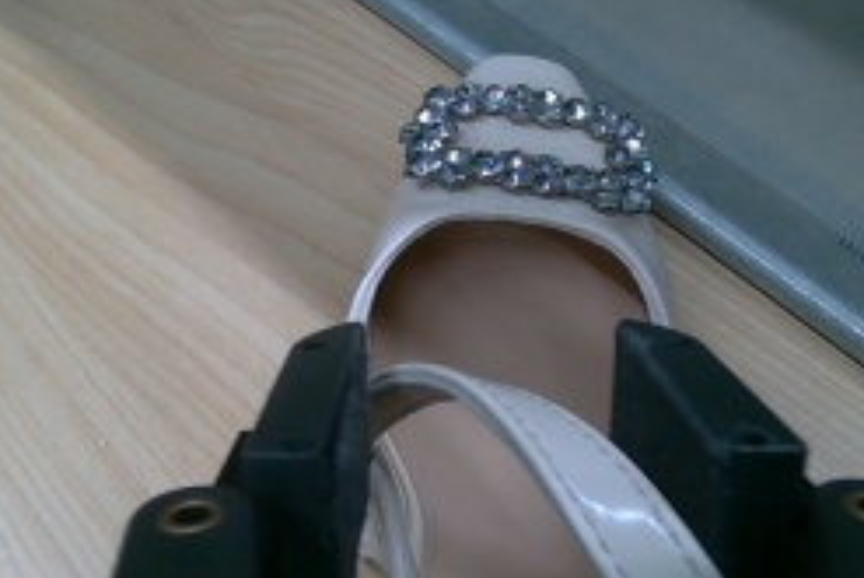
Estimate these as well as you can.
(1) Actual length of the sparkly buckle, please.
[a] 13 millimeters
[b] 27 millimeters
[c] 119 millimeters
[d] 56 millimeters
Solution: [d] 56 millimeters
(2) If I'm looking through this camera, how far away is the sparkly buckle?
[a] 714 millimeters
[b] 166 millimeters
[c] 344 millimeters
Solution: [b] 166 millimeters
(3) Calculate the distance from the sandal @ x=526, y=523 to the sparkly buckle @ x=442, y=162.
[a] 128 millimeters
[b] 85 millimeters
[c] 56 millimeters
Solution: [b] 85 millimeters
